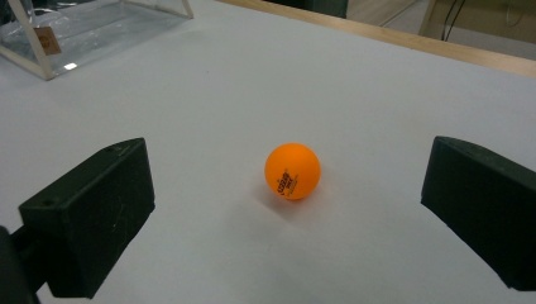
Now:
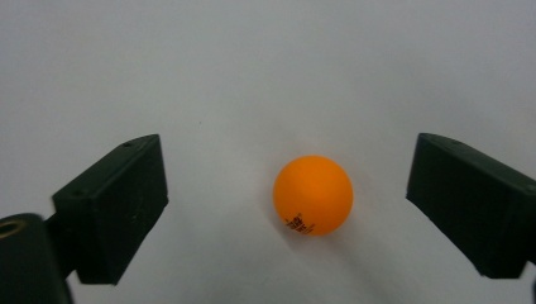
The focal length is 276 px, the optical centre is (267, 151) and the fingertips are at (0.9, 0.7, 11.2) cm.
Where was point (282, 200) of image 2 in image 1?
[272, 167]
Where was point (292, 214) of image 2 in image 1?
[281, 172]
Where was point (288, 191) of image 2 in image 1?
[276, 160]
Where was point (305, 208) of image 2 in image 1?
[289, 165]
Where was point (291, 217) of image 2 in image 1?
[280, 175]
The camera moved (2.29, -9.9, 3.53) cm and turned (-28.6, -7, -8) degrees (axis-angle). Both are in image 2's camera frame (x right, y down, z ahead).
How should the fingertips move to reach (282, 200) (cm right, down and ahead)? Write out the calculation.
Same point in image 1: (272, 167)
Lens distortion: small
Without the rotation = (272, 167) rotated by (28.6, 7, 8) degrees = (317, 24)
Shift in y = 24 − 200 = -176 px
Pixels from centre = 24 − 151 = -127 px
Depth = (focal length × move down − pixels from centre × move ahead) ÷ shift = (276 × (-9.9) − (-127) × 3.53) ÷ (-176) = (-2732.4 − (-448.31)) ÷ (-176) = -2284.09 ÷ (-176) = 13.0 cm
Right of the camera = (x − centre x) × depth ÷ focal length = (282 − 267) × 13.0 ÷ 276 = 0.7 cm
Down from the camera = (y − centre y) × depth ÷ focal length = (200 − 151) × 13.0 ÷ 276 = 2.3 cm
Offset = (right, down, depth) − fingertips = (0.7, 2.3, 13.0) − (0.9, 0.7, 11.2) = (-0.2, 1.6, 1.8) cm
Between the fingers? no
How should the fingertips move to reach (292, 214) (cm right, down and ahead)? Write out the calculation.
Same point in image 1: (281, 172)
Lens distortion: small
Without the rotation = (281, 172) rotated by (28.6, 7, 8) degrees = (326, 31)
Shift in y = 31 − 214 = -183 px
Pixels from centre = 31 − 151 = -120 px
Depth = (focal length × move down − pixels from centre × move ahead) ÷ shift = (276 × (-9.9) − (-120) × 3.53) ÷ (-183) = (-2732.4 − (-423.6)) ÷ (-183) = -2308.8 ÷ (-183) = 12.6 cm
Right of the camera = (x − centre x) × depth ÷ focal length = (292 − 267) × 12.6 ÷ 276 = 1.1 cm
Down from the camera = (y − centre y) × depth ÷ focal length = (214 − 151) × 12.6 ÷ 276 = 2.9 cm
Offset = (right, down, depth) − fingertips = (1.1, 2.9, 12.6) − (0.9, 0.7, 11.2) = (0.2, 2.2, 1.4) cm
Between the fingers? no
